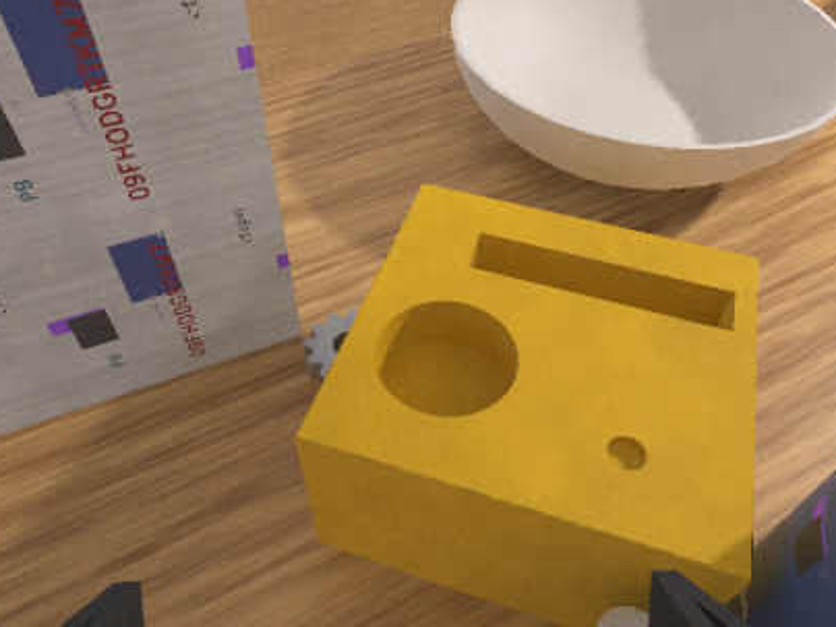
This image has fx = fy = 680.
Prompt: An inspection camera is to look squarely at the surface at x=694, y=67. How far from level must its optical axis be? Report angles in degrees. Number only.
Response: 56

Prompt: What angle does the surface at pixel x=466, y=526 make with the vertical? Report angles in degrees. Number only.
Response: 0

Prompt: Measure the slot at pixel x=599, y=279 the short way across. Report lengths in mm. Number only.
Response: 16

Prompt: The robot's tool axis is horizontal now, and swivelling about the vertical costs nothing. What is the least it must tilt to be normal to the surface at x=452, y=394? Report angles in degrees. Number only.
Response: 90

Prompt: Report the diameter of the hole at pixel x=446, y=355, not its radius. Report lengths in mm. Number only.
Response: 40

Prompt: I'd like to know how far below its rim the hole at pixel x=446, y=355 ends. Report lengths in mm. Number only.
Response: 20

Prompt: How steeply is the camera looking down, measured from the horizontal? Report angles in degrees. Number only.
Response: 50

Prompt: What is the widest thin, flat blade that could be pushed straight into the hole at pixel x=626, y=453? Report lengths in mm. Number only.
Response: 10

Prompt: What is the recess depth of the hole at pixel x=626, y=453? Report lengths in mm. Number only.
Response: 3

